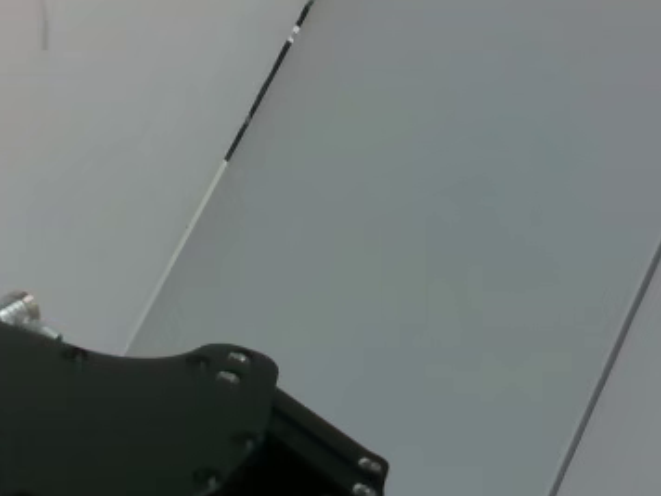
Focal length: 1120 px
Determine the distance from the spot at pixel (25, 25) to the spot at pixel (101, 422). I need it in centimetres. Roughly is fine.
64 centimetres
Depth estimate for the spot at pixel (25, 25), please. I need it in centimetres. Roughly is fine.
80 centimetres
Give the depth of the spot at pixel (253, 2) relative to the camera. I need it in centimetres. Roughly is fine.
91 centimetres
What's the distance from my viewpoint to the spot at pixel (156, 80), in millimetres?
868 millimetres
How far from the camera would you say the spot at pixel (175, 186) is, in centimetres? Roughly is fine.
89 centimetres
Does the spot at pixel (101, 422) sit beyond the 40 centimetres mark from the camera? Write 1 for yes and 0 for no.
0
